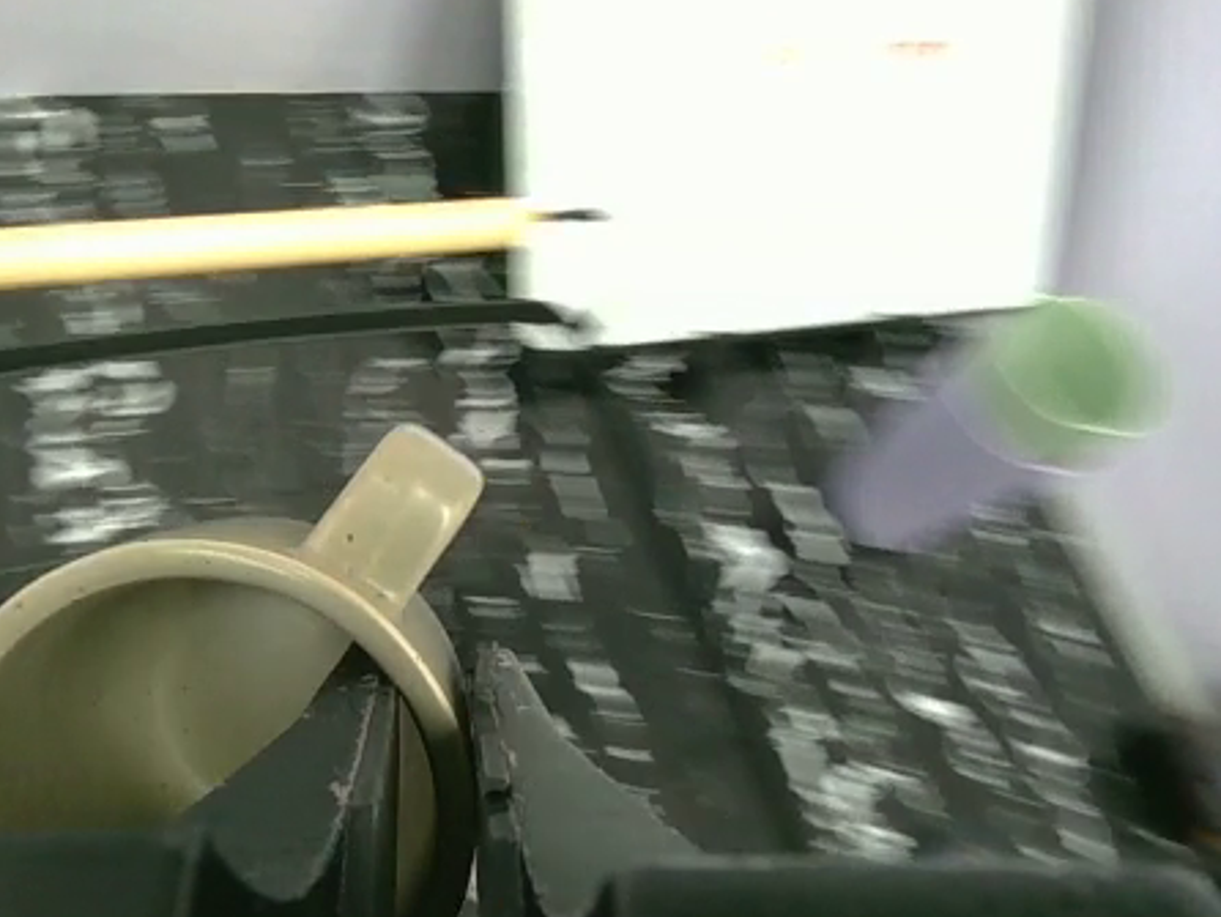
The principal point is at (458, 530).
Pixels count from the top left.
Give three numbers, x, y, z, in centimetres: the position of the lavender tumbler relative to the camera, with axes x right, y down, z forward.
(31.1, -7.5, 54.6)

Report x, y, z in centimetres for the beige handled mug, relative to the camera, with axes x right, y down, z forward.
(-4.8, 2.2, 15.8)

